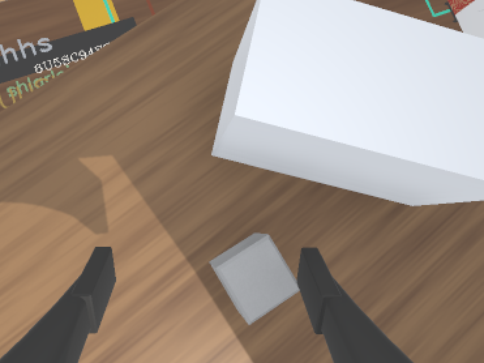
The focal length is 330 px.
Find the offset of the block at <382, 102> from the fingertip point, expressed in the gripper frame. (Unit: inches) The block at <382, 102> is 2.3 inches to the right, 2.4 inches up and 0.2 inches forward.
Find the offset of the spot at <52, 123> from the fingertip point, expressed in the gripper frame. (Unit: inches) The spot at <52, 123> is 2.8 inches to the left, 1.7 inches up and 1.9 inches forward.
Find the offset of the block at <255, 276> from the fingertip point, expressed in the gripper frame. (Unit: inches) The block at <255, 276> is 0.7 inches to the right, 0.2 inches down and 0.0 inches back.
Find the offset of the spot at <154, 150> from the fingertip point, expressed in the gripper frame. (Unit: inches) The spot at <154, 150> is 1.0 inches to the left, 1.2 inches up and 1.8 inches forward.
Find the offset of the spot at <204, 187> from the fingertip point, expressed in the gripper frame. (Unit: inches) The spot at <204, 187> is 0.0 inches to the left, 0.5 inches up and 1.6 inches forward.
